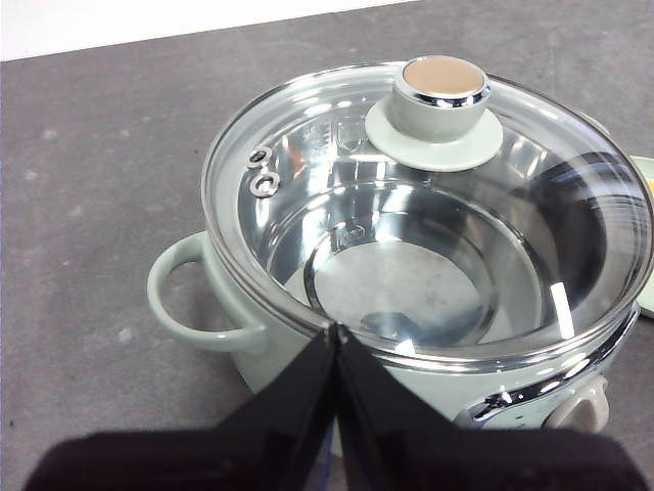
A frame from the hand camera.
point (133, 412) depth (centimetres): 30.7
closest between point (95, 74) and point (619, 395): point (619, 395)
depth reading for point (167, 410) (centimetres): 30.9
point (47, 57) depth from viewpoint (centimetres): 63.1
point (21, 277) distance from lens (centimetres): 37.9
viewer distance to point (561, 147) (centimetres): 29.7
